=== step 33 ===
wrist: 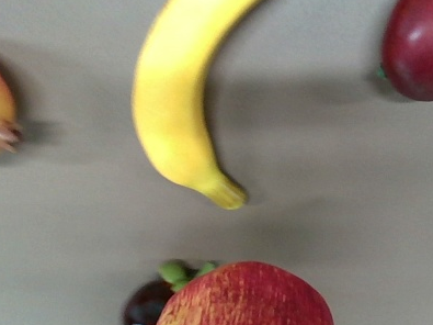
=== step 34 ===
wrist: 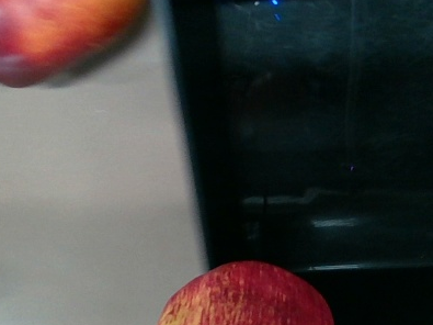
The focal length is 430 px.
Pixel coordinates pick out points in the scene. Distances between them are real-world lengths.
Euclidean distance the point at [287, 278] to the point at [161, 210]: 20.1 centimeters
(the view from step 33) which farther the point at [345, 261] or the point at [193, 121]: The point at [345, 261]
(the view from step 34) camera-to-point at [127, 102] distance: 30.9 centimeters
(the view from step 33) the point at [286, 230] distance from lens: 29.1 centimeters
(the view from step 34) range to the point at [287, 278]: 15.0 centimeters
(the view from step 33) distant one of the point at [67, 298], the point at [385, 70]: The point at [67, 298]
